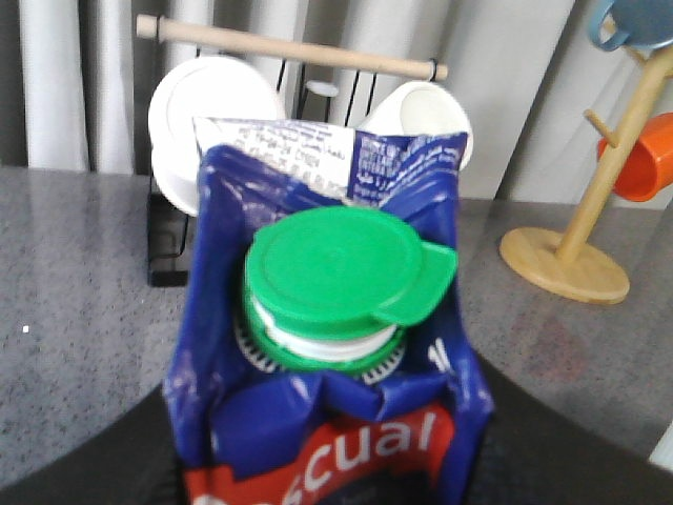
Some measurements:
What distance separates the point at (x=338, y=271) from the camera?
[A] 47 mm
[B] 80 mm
[B]
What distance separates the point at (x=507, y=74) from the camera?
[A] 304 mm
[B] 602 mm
[B]
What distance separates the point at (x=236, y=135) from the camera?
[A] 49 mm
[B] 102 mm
[B]
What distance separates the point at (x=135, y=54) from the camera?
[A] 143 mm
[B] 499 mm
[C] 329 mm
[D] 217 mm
[B]
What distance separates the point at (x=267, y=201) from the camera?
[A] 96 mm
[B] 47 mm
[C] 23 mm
[A]
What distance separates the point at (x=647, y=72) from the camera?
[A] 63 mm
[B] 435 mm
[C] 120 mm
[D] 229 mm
[B]
